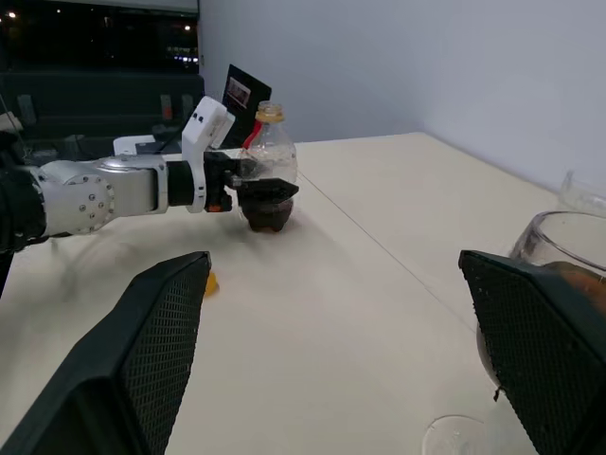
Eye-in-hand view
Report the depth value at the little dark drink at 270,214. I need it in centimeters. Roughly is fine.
43 cm from the camera.
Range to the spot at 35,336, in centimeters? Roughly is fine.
The depth is 29 cm.
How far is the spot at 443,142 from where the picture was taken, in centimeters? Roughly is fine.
It's roughly 78 cm from the lens.
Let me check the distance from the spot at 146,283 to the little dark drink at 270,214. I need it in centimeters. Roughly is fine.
Somewhere around 36 cm.
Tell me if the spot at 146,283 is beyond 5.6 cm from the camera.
yes
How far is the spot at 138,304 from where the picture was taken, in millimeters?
Estimated at 68 mm.
